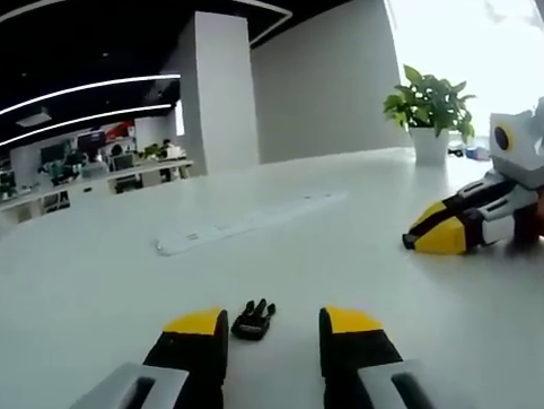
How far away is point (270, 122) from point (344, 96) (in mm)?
1279

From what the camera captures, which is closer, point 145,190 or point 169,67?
point 145,190

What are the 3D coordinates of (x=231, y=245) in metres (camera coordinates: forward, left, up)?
(0.231, 0.039, -0.041)

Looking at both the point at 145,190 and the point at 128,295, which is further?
the point at 145,190

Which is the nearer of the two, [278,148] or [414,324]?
[414,324]

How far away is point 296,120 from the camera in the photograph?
289.5 centimetres

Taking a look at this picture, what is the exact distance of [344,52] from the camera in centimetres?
210.6

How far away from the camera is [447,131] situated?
600 millimetres

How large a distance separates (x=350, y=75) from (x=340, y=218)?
2441mm

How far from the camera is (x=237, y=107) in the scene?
2.233 metres

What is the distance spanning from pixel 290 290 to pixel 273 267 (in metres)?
0.036

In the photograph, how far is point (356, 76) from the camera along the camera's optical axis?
6.925ft

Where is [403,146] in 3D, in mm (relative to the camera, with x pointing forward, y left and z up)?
(1931, -1226, 531)

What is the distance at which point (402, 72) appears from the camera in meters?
1.730

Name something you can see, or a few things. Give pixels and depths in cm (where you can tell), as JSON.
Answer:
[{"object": "long white strip", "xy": [247, 224], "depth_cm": 28.9}, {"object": "potted plant", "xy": [429, 115], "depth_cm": 59.9}, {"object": "white table", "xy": [64, 299]}]

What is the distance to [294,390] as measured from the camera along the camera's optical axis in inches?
3.13

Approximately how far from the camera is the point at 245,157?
2.322m

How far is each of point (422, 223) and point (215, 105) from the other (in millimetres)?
2245
